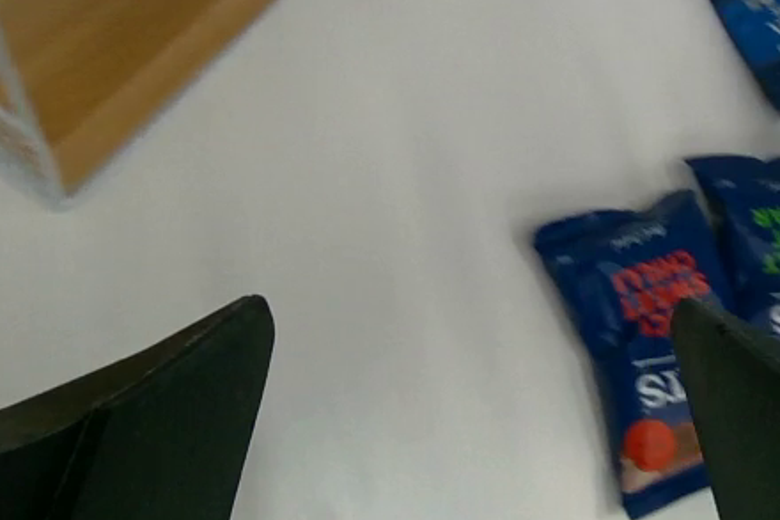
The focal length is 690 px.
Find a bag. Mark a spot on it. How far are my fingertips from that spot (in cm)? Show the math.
Where the fingertips would meet: pixel (476, 313), depth ≈ 14.9 cm
Bag: pixel (621, 268), depth ≈ 43.0 cm
Forward = object depth - fingertip depth = 43.0 - 14.9 = 28.1 cm
Right of the fingertips ≈ 8.7 cm
Down from the fingertips ≈ 0.9 cm
Straight-line distance = sqrt(forward^2 + right^2 + down^2) = sqrt(28.1^2 + 8.7^2 + 0.9^2) = 29.4 cm
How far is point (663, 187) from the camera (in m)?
0.515
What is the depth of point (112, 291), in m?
0.350
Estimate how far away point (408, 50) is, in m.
0.467
